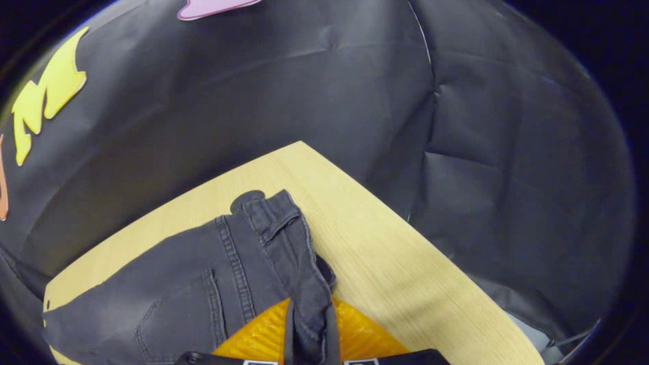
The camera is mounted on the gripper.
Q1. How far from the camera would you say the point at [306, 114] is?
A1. Approximately 0.433 metres.

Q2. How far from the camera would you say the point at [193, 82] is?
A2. Approximately 0.300 metres.

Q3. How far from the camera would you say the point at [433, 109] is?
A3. Approximately 0.518 metres.

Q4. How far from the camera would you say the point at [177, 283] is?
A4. Approximately 0.159 metres.

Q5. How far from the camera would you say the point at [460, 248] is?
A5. Approximately 0.697 metres.

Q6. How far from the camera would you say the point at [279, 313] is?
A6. Approximately 0.098 metres.

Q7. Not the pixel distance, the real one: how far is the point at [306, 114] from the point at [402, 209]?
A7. It comes to 0.503 metres.

